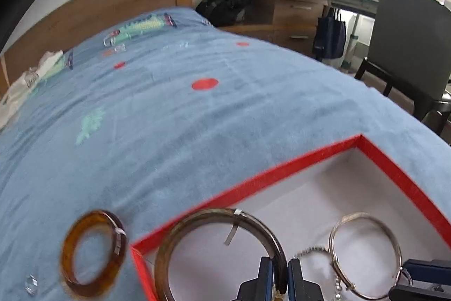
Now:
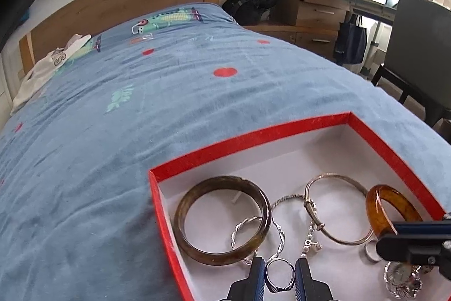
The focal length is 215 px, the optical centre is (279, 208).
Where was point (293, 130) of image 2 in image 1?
[300, 166]
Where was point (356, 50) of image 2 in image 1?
[336, 44]
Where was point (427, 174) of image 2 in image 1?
[440, 192]
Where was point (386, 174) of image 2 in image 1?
[402, 203]
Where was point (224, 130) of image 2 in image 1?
[213, 164]
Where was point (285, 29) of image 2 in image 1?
[262, 28]
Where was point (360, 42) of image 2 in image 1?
[339, 36]
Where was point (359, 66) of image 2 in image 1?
[339, 61]
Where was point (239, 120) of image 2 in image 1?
[229, 148]
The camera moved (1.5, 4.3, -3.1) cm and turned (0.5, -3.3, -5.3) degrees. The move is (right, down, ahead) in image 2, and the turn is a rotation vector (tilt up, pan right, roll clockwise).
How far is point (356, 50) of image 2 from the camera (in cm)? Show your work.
Same point in image 1: (336, 44)
Lens distortion: too large to triangulate
Estimated depth ≈ 120.1 cm
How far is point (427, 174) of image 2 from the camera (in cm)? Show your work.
Same point in image 1: (440, 192)
Lens distortion: too large to triangulate
Estimated depth ≈ 21.5 cm
